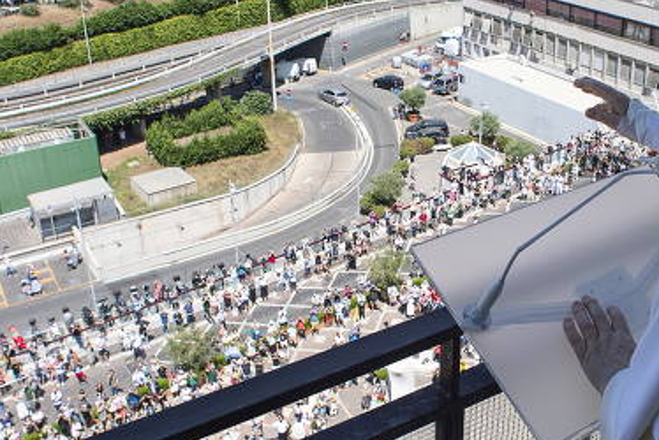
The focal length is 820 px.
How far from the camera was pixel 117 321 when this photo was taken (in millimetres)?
15020

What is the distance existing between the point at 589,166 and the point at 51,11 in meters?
19.1

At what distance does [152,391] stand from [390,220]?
7.52 meters

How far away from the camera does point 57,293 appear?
57.2 feet

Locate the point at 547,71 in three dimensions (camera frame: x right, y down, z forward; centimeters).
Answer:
(673, -460, 2488)

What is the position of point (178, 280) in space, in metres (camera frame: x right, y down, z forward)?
(-3.10, 1.26, 17.41)

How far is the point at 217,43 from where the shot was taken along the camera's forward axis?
29.7 meters

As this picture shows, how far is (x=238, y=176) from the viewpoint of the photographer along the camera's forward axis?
21.8 meters

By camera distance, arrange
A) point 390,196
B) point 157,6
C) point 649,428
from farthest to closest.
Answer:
point 157,6, point 390,196, point 649,428

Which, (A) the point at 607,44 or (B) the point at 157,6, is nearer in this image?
(A) the point at 607,44

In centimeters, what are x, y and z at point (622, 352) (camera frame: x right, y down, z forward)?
(43, 20, 119)

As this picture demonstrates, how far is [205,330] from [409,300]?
3.59m

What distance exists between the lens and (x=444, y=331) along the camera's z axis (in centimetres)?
136

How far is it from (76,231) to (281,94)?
11852mm

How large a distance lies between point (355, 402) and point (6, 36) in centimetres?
1927

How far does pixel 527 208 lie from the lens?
1.46 meters

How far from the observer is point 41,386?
43.2 ft

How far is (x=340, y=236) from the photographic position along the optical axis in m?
17.6

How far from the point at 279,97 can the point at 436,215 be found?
39.6 ft

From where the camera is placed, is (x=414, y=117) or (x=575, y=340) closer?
(x=575, y=340)

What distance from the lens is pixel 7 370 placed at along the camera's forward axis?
535 inches

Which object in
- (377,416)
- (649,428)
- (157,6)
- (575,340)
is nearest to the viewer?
(649,428)

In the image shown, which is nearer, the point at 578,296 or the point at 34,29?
the point at 578,296
